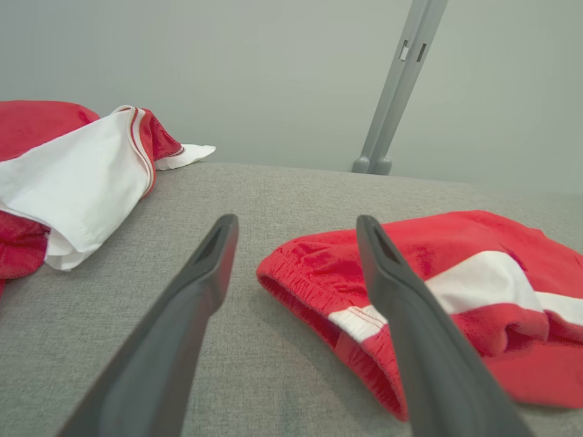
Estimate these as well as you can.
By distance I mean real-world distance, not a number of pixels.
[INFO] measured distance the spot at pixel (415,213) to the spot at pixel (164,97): 20.3 in
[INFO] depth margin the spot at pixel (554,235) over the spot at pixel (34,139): 4.4 in
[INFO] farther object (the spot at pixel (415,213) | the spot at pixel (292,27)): The spot at pixel (292,27)
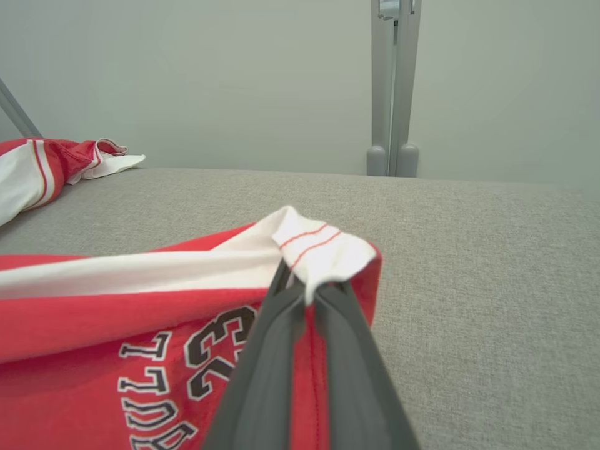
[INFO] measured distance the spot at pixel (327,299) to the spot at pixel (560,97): 25.4 in
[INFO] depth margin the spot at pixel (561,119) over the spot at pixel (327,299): 17.5 in
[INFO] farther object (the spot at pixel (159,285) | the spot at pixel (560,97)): The spot at pixel (560,97)
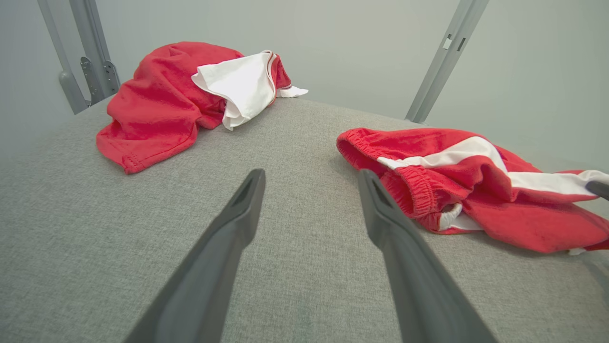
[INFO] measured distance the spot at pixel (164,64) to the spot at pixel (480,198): 14.0 in
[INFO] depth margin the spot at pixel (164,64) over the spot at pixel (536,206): 2.0 in
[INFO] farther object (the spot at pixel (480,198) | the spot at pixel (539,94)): The spot at pixel (539,94)
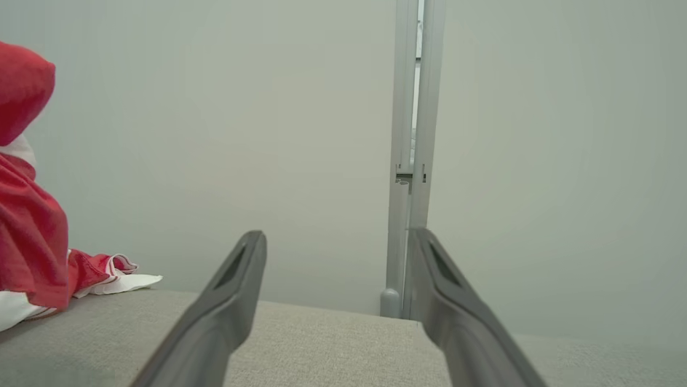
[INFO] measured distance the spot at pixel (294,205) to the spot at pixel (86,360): 17.9 in
